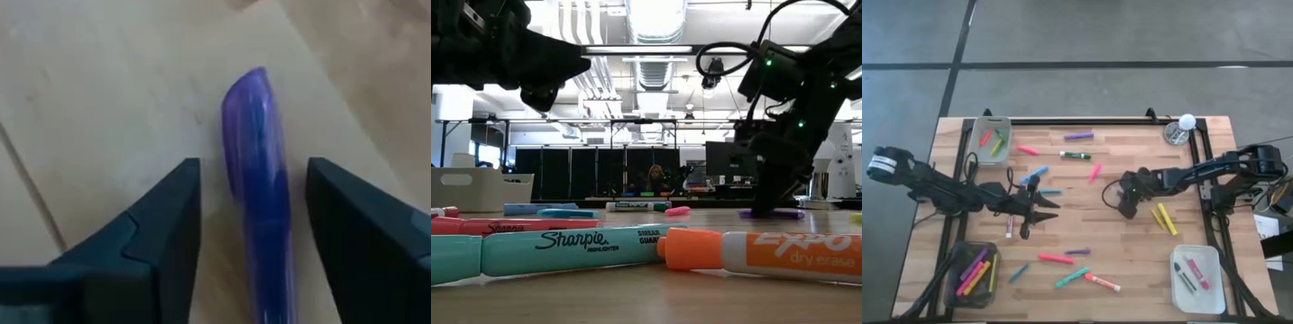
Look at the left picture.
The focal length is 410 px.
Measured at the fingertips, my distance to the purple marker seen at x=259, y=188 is 11 mm.
